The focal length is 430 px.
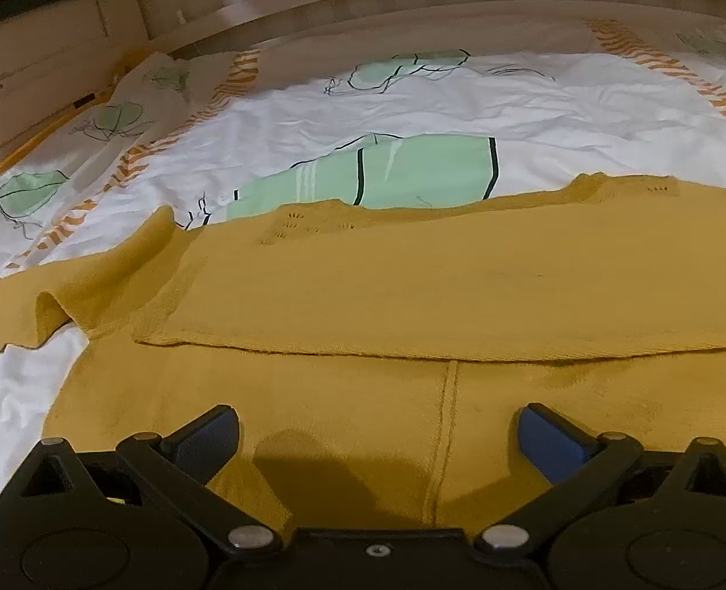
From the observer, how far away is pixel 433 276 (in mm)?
195

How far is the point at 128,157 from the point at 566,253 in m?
0.684

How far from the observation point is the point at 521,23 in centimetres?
72.8

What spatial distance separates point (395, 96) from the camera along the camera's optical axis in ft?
1.737

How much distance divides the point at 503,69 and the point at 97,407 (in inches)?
23.98

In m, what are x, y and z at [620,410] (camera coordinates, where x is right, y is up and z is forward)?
(0.080, -0.035, 0.114)

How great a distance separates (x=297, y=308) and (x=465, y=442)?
10.6 cm

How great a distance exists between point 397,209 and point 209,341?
5.77 inches

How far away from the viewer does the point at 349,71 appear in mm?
750

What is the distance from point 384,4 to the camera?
0.908 metres

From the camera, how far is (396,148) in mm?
313

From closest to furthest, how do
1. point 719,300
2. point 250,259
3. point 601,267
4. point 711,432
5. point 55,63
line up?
1. point 711,432
2. point 719,300
3. point 601,267
4. point 250,259
5. point 55,63

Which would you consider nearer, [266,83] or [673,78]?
[673,78]

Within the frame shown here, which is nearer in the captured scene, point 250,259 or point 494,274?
point 494,274

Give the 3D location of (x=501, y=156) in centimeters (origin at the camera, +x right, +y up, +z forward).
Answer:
(9.5, 9.6, 27.8)

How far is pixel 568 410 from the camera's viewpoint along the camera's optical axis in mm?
121

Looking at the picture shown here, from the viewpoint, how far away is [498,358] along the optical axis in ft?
0.476

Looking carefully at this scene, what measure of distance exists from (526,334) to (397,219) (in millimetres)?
134

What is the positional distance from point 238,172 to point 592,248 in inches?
14.09

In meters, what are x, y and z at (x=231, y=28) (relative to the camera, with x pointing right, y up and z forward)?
(-0.371, 0.746, 1.006)

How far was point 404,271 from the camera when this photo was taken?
203mm

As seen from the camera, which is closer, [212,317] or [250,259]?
[212,317]

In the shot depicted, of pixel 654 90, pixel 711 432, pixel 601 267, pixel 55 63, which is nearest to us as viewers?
pixel 711 432
